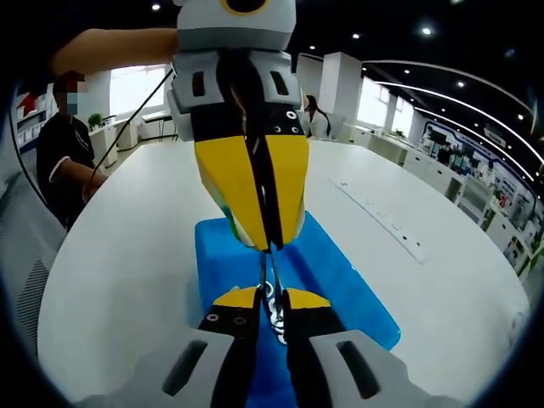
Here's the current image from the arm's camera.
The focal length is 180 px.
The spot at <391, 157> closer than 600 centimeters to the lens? yep
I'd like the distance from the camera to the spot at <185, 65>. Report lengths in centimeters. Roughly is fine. 7 centimeters
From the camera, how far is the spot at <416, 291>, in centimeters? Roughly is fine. 16 centimeters
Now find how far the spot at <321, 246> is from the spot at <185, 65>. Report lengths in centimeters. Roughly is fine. 19 centimeters
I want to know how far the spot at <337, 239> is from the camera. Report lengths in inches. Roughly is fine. 10 inches
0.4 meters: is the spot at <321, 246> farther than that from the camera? nope
